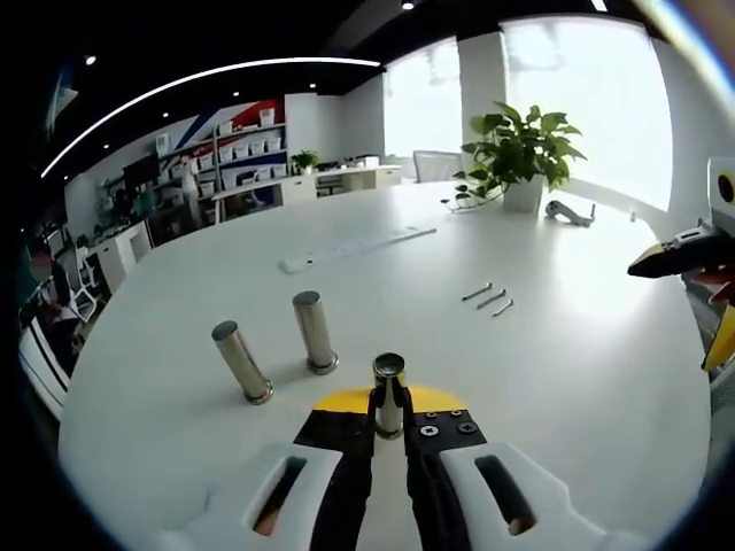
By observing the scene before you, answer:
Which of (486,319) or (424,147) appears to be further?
(424,147)

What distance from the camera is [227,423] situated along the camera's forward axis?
12.8 cm

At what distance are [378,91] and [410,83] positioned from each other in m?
0.92

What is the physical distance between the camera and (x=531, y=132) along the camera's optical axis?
0.54m

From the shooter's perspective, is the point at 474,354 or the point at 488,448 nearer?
the point at 488,448

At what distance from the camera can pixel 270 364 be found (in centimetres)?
18.4

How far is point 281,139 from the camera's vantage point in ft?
13.70

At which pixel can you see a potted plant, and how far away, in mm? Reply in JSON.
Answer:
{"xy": [524, 155], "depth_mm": 543}

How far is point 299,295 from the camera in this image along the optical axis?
15.9 centimetres

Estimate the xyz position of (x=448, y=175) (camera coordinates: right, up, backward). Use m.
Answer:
(0.475, 0.775, -1.617)

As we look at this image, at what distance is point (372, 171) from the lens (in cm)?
305.2

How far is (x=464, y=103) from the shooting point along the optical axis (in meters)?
2.19

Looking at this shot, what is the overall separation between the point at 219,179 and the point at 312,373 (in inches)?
205.45

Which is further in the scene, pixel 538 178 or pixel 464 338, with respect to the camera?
pixel 538 178

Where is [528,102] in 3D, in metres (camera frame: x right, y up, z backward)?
(1.498, 1.839, -1.659)

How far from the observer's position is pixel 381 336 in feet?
0.70

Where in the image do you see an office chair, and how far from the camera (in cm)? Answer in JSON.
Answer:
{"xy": [434, 167], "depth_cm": 154.7}

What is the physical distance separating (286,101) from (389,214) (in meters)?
5.37

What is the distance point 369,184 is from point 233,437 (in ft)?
11.07
